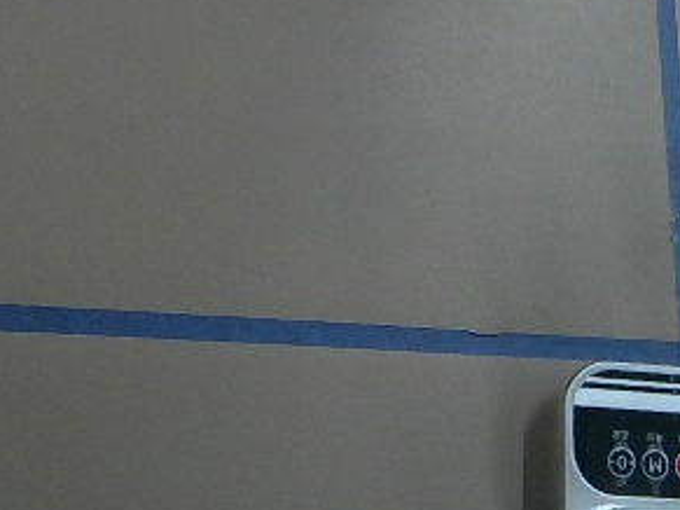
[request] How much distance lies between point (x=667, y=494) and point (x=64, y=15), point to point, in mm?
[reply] 308 mm
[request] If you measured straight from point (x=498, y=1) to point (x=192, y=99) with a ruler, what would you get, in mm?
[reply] 148 mm
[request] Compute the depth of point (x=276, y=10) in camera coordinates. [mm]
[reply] 455 mm
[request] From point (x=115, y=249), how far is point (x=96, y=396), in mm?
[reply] 56 mm
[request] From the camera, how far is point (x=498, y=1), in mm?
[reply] 482 mm
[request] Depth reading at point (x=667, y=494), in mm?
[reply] 446 mm
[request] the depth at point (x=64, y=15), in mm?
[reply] 432 mm
